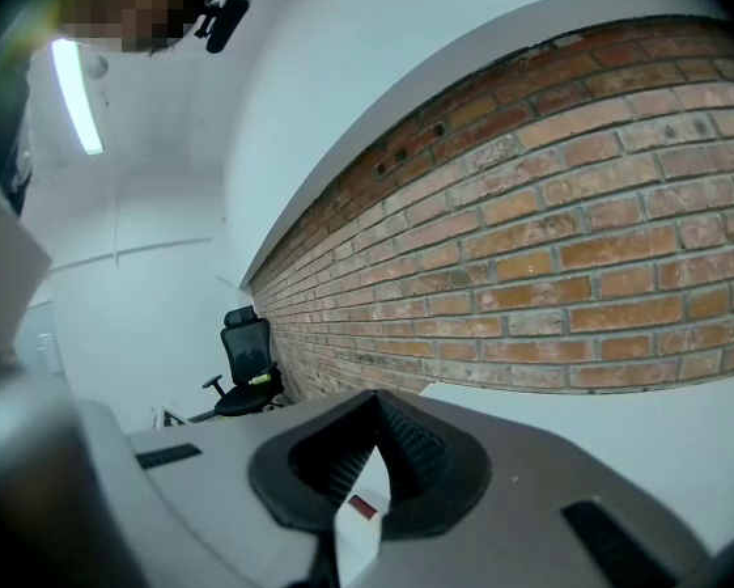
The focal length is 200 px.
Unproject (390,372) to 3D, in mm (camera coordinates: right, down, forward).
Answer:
(78, 269, 644)

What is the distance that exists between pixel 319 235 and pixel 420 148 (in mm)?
529

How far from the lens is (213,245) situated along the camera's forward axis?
2.158m

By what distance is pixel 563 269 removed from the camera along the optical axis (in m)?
0.254

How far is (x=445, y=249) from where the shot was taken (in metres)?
0.426

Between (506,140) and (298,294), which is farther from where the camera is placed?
(298,294)

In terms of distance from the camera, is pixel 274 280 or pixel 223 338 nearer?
pixel 274 280

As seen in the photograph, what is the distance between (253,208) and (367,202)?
0.885 metres

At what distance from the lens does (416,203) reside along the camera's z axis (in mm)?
459

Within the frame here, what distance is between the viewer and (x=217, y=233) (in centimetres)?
219.1

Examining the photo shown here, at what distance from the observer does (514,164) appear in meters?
0.276

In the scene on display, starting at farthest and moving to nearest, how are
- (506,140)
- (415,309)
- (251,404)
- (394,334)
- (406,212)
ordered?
1. (251,404)
2. (394,334)
3. (415,309)
4. (406,212)
5. (506,140)

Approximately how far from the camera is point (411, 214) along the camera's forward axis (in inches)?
18.65

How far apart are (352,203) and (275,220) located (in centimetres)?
38.8

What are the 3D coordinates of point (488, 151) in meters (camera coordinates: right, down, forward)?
(0.237, -0.288, 0.304)

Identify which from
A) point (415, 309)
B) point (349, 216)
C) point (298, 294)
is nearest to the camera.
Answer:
point (415, 309)

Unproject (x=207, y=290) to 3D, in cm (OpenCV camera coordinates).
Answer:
(-193.2, -5.5, 206.7)

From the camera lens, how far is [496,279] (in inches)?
13.90

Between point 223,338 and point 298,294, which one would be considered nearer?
point 298,294

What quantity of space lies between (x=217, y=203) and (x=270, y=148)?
218.0 centimetres

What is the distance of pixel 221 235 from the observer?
2.218m

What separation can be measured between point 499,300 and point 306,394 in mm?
1528

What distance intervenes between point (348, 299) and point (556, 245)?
2.103 feet
